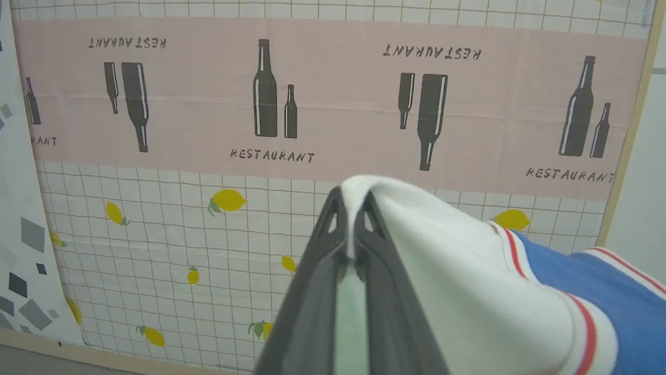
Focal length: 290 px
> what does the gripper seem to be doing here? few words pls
Holding up a piece of fabric
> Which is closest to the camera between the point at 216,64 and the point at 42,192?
point at 216,64
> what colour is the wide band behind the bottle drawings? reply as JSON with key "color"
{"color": "pink"}
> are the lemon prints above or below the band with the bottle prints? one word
Below
